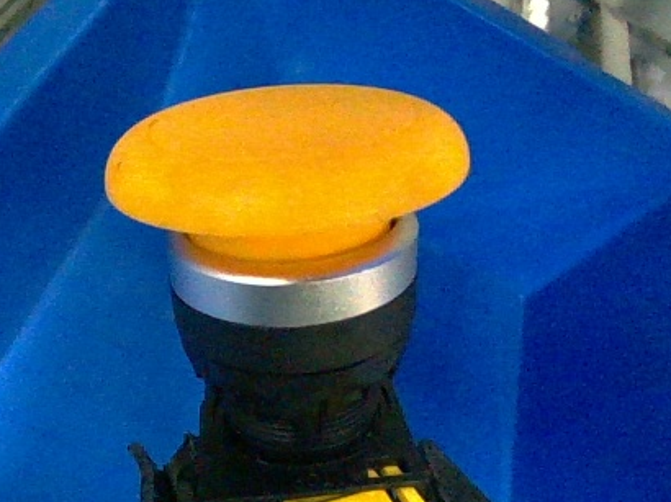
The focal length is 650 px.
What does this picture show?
It shows a close view of a yellow-orange mushroom-shaped push button with a silver collar and a black base against a blue background.
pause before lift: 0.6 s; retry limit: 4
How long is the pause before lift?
0.6 s
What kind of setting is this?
Inside what looks like a blue bin
depth of the yellow button at x=285, y=170
Roughly is fine. Tell me briefly.
7 centimetres from the camera.
What's the straight distance from the spot at pixel x=457, y=406 over to the spot at pixel x=306, y=304? Roughly is fine. Tell me briefly.
roughly 39 centimetres
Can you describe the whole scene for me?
A push button with a wide, rounded yellow-orange cap stands upright in front of smooth blue surfaces that look like the inside of a bin. Below the cap are a silver ring and a black body, with some bright yellow showing at the bottom edge. Blurry pale shapes are visible in the top right corner.
